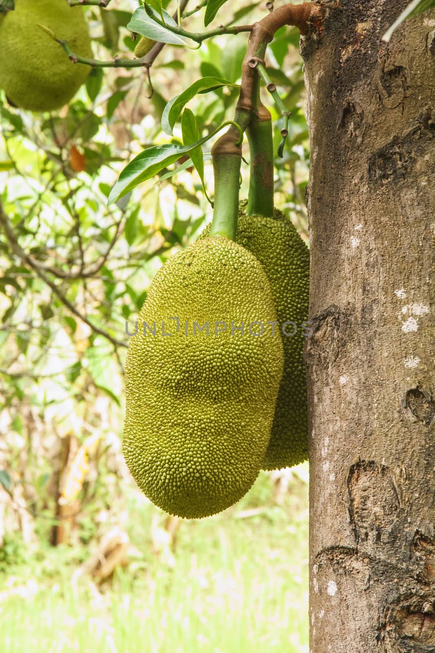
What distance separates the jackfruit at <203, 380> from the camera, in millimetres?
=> 1148 mm.
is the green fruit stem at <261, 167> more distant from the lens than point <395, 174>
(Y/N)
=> Y.
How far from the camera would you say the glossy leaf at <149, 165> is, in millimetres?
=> 1155 mm.
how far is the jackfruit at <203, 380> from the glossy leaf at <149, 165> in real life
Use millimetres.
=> 268 mm.
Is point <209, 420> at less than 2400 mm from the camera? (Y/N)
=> Y.
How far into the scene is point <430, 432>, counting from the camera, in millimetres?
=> 1007 mm.
